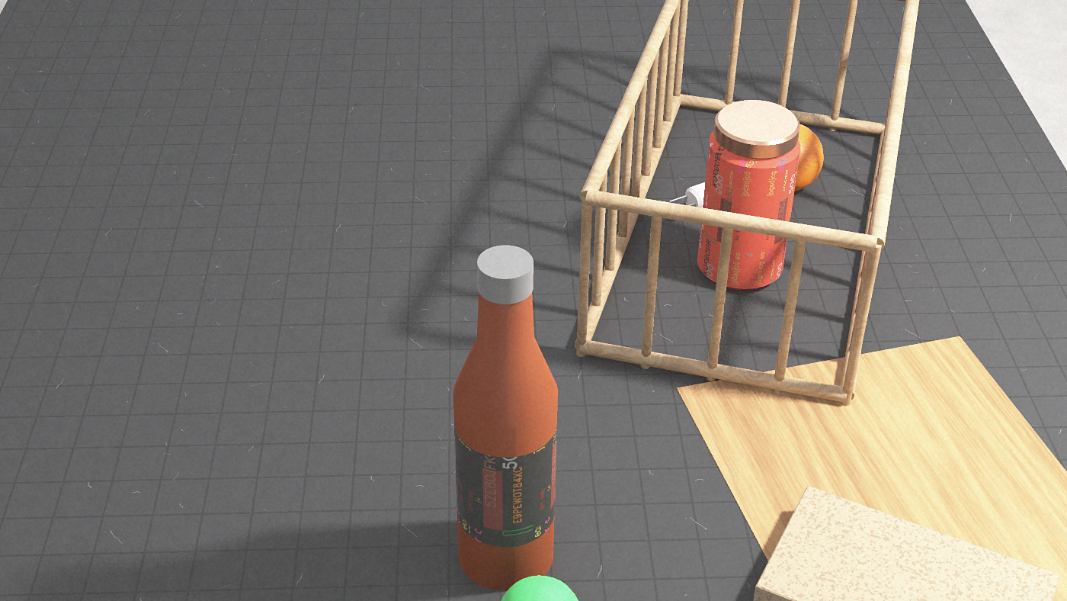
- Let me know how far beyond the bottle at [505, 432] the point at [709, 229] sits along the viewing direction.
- About 29.8 cm.
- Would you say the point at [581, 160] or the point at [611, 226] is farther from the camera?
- The point at [581, 160].
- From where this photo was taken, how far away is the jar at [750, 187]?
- About 106.2 cm.
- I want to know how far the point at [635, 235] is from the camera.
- About 118.5 cm.
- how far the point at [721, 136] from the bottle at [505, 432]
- About 35.0 cm.
